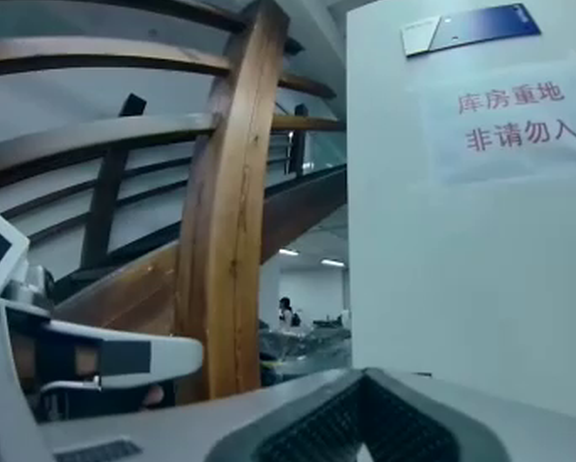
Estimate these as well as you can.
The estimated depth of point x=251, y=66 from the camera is 0.711 m.
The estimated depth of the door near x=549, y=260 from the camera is 0.211 m.
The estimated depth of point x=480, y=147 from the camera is 0.299 m.
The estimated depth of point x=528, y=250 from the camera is 0.233 m.
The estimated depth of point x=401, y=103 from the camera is 0.403 m.
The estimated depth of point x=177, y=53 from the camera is 0.573 m.
